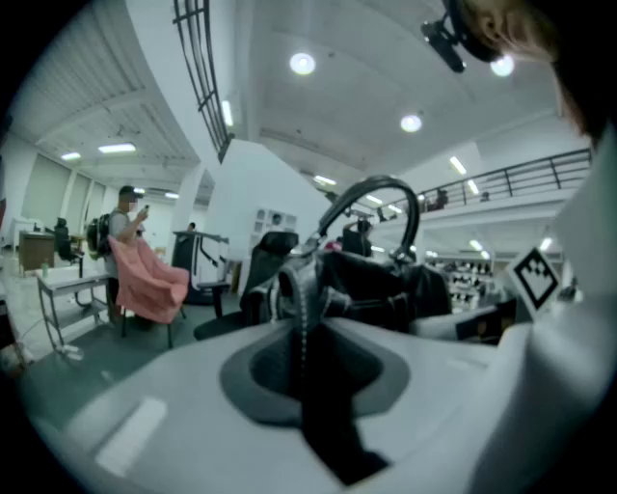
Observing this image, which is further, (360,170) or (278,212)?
(360,170)

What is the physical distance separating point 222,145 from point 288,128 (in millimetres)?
2697

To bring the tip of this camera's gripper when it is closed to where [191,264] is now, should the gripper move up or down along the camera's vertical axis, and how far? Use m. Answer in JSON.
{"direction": "down", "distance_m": 0.188}

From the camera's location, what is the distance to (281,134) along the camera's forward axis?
464.5 cm

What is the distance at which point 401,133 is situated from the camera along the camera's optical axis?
3414 millimetres

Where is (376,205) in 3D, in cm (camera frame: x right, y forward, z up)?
(273.8, 555.1, 172.3)

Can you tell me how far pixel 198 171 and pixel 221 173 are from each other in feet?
2.830

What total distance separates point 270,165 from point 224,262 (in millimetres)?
2455

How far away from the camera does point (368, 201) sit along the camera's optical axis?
5728 millimetres

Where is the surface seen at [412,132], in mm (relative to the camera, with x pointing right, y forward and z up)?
(3202, 3284, 3583)

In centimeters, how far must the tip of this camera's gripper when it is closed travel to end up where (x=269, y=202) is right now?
327.9

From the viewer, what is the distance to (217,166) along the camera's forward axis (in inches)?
105.23

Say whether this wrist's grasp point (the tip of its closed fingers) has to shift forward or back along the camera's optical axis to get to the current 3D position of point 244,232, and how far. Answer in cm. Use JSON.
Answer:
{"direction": "forward", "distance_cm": 274.0}

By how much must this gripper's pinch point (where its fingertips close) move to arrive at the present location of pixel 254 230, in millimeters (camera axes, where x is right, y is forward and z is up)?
(-1172, 2801, 403)

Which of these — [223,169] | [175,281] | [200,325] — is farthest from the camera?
[223,169]

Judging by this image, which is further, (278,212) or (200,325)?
(278,212)

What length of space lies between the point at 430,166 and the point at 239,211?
559.8cm

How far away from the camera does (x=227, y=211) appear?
9.116ft

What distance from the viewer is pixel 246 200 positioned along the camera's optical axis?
2.922 metres

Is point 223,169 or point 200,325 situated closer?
point 200,325

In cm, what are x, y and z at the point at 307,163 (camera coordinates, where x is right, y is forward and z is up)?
(-12.1, 580.3, 362.2)

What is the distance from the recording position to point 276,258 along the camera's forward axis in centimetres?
110.6

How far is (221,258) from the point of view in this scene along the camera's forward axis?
230.8cm

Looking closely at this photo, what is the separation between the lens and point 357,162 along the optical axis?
5628 mm

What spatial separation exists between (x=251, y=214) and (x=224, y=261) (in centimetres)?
112.8

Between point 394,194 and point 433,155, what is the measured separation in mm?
1924

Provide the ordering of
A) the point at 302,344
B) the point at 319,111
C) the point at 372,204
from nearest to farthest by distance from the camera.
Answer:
the point at 302,344 < the point at 319,111 < the point at 372,204
